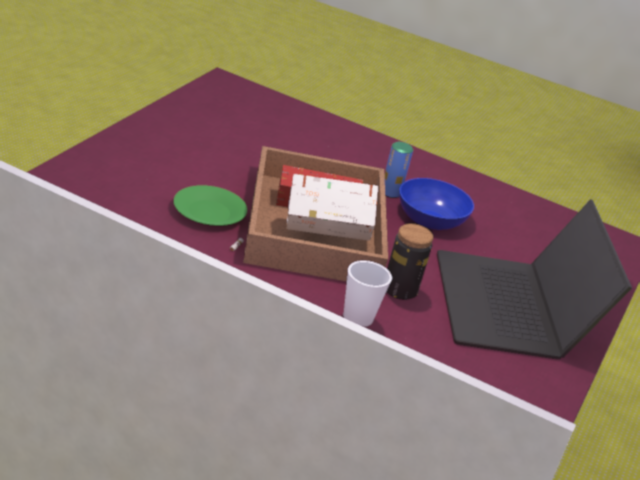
In this picture, how far from the camera is the cup at pixel (365,291) in m? Return JSON.

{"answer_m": 2.19}

In this picture, how far from the camera is the spot at pixel (578,307) in m? Return JSON.

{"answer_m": 2.31}

In this picture, how far from the camera is the box at pixel (332,207) in m? Return JSON.

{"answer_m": 2.40}

In this picture, how far from the camera is the can at pixel (397,168) in m? Return JSON.

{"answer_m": 2.68}

In this picture, how far from the camera is the plate at pixel (210,205) in m? Return JSON.

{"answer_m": 2.52}

In this picture, how far from the camera is the spot at pixel (633,314) in m? Return JSON.

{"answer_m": 4.00}

I'd like to know which is nearer the camera: the spot at pixel (254,2) or the spot at pixel (194,191). Return JSON.

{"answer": "spot at pixel (194,191)"}

If I'm looking through this camera, how far away is the spot at pixel (496,309) in m? Return JSON.

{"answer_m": 2.38}

